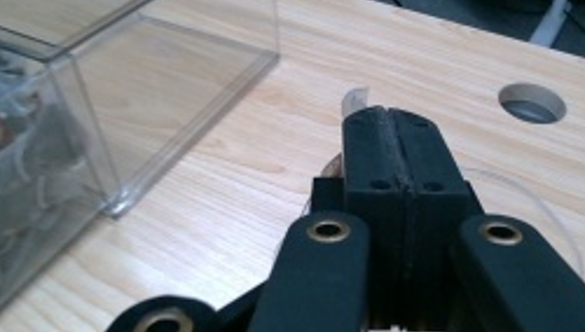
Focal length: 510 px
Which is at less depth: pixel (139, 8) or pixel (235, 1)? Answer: pixel (139, 8)
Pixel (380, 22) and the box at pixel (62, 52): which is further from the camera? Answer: pixel (380, 22)
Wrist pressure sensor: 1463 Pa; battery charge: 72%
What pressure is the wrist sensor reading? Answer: 1463 Pa
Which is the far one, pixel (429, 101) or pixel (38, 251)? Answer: pixel (429, 101)
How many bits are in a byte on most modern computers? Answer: Eight bits
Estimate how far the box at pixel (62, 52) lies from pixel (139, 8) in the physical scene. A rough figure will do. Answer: about 5 centimetres
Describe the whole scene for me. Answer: A black gripper with brass-coloured rings at its joints reaches over a light wood-grain tabletop. On the left is a clear plastic container, with some jumbled things in the part at the far left. The tabletop also has a hole in it near the right side.
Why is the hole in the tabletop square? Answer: The hole in the tabletop isn't square; it's round.
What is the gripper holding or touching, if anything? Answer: Unclear; something see-through is just behind the jaws
